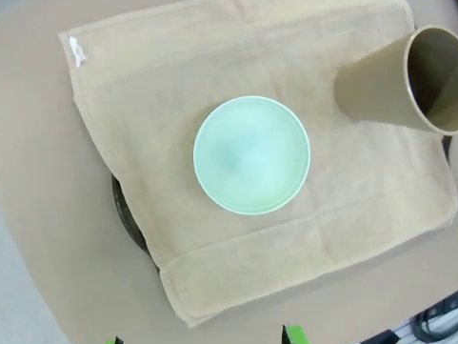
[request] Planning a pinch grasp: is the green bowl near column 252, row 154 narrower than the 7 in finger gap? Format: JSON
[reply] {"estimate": true}
